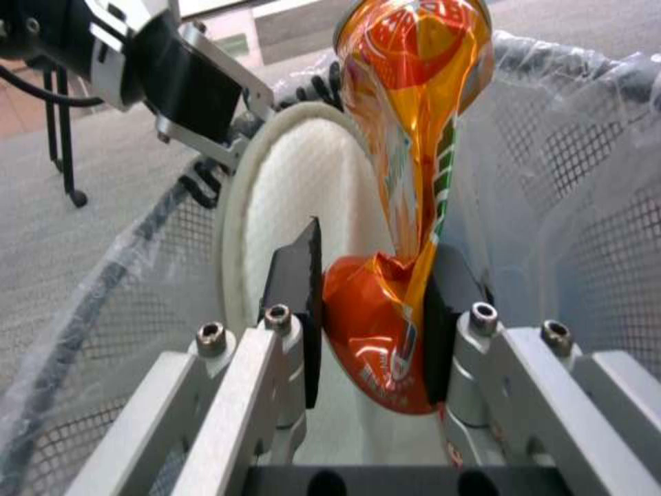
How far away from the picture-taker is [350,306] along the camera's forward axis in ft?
0.36
